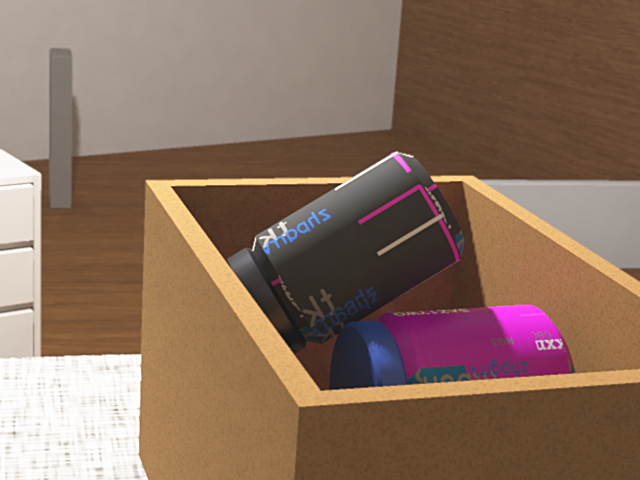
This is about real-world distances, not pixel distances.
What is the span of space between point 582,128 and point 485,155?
1.536 feet

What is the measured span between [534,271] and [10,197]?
1363 millimetres

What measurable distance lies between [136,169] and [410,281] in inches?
136.22

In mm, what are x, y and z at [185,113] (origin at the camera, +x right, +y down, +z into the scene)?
(-452, -425, 4312)

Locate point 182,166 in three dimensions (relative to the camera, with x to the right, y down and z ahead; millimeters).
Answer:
(-439, -235, 4094)

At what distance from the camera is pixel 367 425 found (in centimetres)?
45.8

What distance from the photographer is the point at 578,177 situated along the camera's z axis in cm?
407.1

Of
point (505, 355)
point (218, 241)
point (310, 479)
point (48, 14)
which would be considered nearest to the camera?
point (310, 479)

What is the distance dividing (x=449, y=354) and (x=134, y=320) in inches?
88.81

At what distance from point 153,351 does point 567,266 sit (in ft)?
0.759

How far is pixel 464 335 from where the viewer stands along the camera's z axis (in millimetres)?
600

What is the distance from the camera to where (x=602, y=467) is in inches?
19.54

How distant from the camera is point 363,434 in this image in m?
0.459

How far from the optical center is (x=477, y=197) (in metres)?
0.747

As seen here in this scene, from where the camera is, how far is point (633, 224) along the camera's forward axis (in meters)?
3.341

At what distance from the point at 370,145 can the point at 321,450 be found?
13.533ft

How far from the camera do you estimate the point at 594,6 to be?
3.932 metres

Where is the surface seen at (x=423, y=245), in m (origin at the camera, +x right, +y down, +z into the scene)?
(0.050, 0.003, 0.614)

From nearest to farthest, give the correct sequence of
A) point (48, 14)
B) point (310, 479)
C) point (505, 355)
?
point (310, 479) < point (505, 355) < point (48, 14)

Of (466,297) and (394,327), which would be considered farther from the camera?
(466,297)

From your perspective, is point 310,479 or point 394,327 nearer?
point 310,479

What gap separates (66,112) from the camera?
347.6cm
